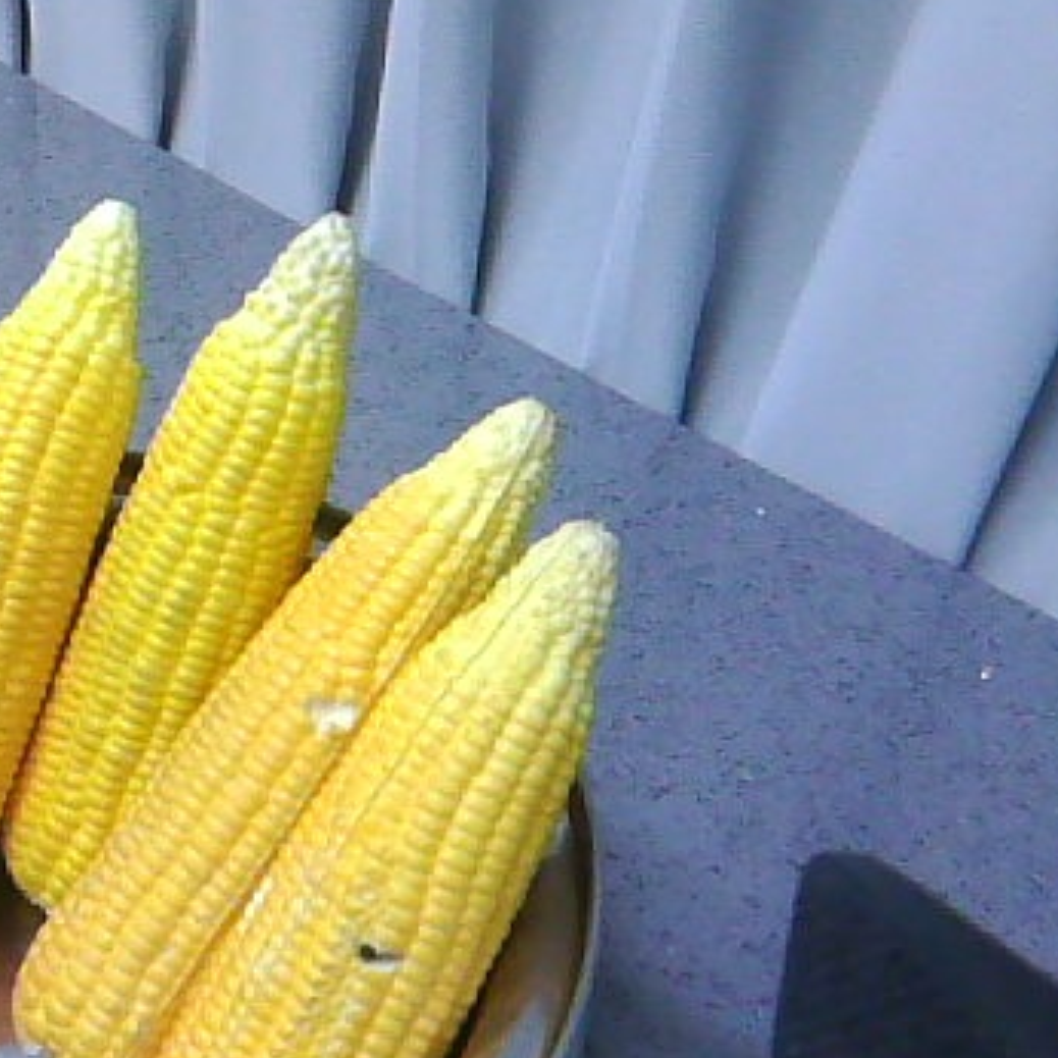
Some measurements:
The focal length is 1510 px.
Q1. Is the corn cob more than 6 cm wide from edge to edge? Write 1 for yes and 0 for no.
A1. 0

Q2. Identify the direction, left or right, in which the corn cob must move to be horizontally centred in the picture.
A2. right

